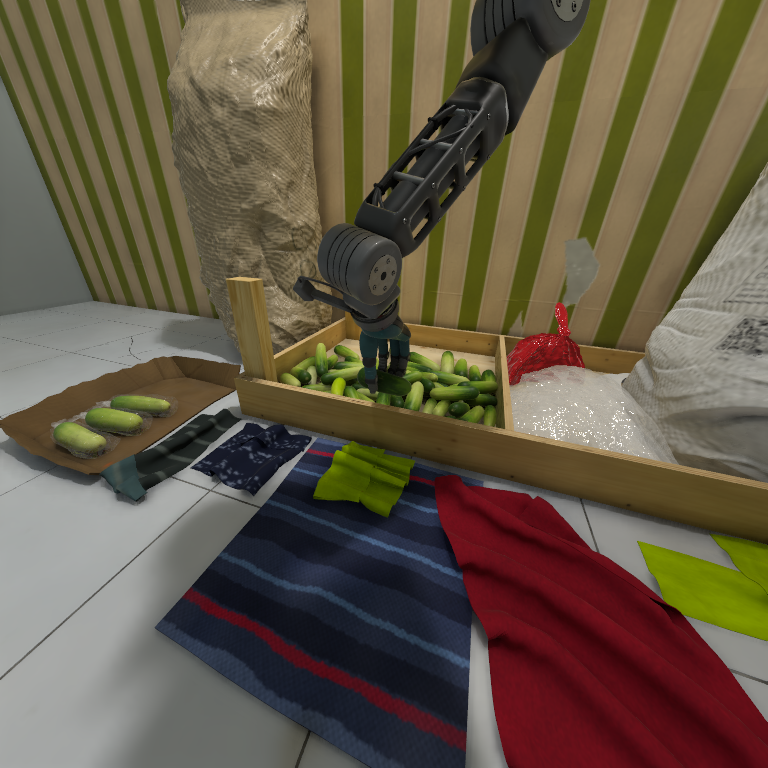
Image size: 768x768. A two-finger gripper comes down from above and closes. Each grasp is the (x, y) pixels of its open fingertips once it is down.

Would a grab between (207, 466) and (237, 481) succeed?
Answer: No

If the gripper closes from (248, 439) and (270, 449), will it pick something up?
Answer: Yes

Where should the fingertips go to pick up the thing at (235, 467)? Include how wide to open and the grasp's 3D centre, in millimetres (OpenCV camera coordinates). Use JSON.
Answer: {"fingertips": [[246, 438], [275, 448]], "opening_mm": 77, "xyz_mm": [-249, 120, 590]}

